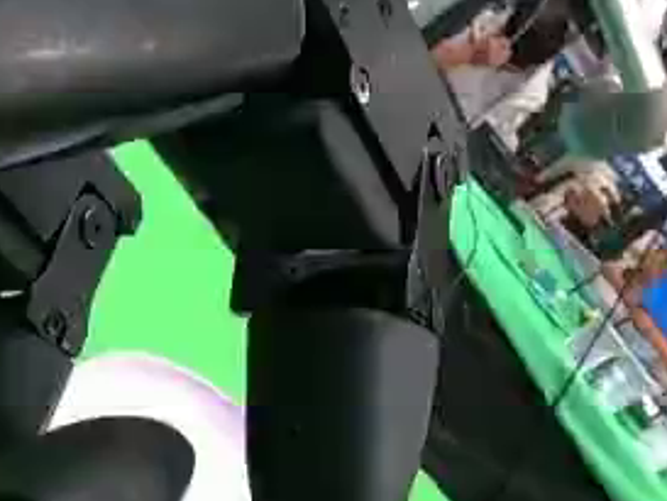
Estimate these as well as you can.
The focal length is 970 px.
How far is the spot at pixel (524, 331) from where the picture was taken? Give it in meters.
1.07 meters

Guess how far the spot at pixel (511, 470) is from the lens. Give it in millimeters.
1102 millimeters

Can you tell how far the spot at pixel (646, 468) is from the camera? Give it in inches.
42 inches

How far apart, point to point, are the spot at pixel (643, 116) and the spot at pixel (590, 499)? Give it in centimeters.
84 centimeters

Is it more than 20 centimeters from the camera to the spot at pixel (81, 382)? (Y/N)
Y

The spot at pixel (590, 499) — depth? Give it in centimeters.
108 centimeters

